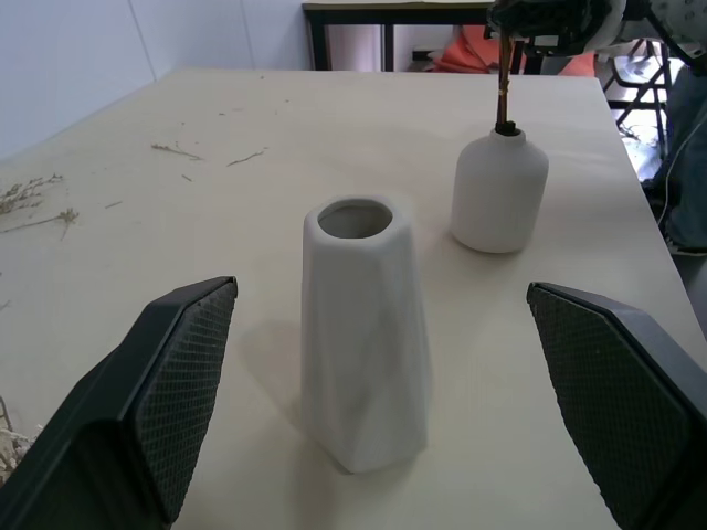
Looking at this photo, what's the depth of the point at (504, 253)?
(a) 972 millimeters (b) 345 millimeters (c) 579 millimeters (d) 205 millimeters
(b)
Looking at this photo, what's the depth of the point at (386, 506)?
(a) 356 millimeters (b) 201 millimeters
(b)
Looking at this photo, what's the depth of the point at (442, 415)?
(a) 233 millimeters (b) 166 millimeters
(a)
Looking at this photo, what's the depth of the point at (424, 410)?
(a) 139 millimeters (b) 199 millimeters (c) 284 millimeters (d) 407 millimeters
(b)
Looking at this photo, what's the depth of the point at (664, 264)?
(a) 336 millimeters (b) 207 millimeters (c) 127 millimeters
(a)
